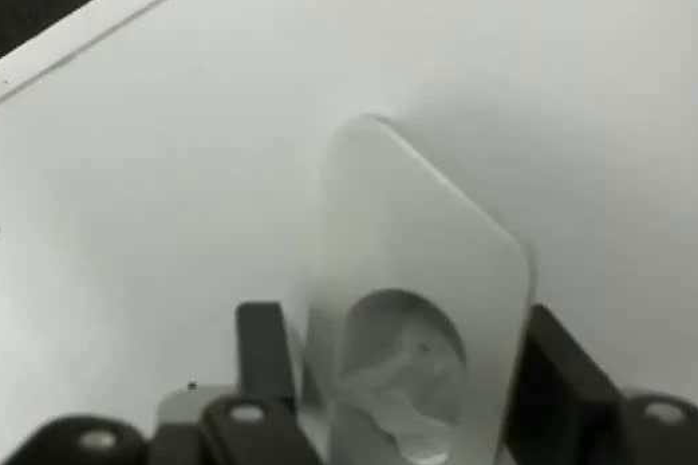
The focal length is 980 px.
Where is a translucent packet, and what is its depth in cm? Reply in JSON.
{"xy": [434, 216], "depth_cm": 15.9}
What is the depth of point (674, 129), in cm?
15.3
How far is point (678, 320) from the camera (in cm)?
16.6
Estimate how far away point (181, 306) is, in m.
0.172
